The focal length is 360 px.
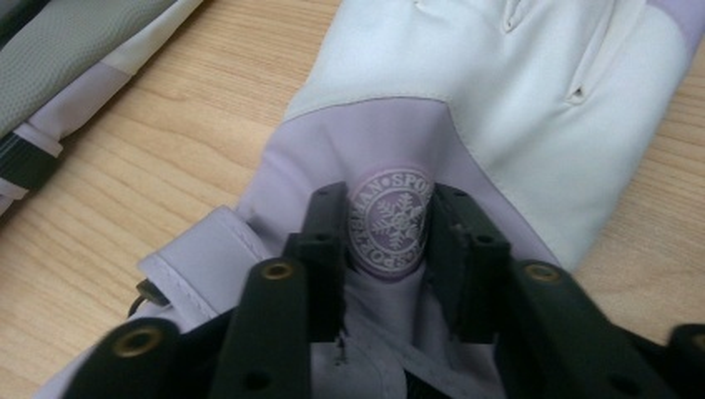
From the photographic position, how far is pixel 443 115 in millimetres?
96

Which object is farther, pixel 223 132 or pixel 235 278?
pixel 223 132

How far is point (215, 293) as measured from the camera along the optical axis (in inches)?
3.08

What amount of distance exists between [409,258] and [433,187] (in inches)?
0.77

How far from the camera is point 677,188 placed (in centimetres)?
11.6

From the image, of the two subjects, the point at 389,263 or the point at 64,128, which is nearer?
the point at 389,263

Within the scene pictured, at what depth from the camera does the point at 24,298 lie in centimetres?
12.9

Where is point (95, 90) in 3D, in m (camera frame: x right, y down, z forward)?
(-0.105, -0.045, 0.146)

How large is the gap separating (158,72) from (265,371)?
164mm

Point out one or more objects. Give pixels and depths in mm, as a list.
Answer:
- lilac-and-white fabric ski glove (501, 108): 103 mm

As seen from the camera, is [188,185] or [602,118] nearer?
[602,118]

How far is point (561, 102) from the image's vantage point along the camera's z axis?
4.06 inches

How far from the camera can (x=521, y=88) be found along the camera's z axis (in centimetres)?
10.5

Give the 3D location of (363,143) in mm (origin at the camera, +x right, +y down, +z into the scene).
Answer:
(3, -15, 96)

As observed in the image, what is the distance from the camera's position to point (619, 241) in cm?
11.2

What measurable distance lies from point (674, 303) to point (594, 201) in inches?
1.64

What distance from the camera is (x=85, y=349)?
119 millimetres

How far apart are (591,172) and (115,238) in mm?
159
